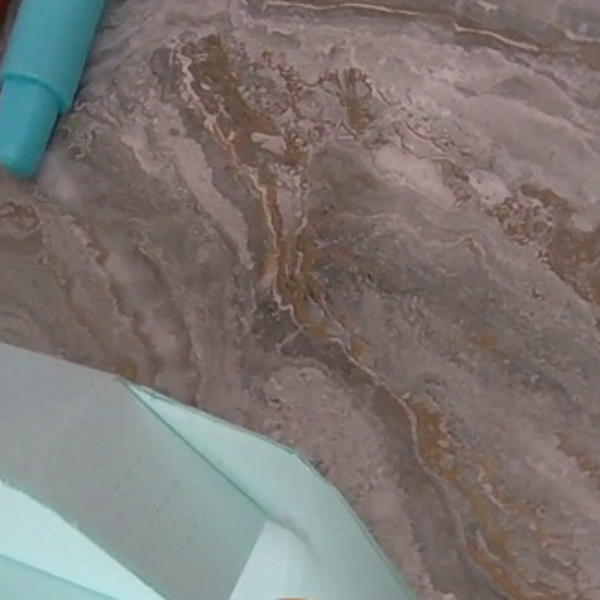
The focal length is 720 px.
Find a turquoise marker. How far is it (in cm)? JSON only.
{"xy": [58, 19], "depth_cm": 30.3}
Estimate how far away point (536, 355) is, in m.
0.276
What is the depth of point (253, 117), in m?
0.315
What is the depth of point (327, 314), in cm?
28.9
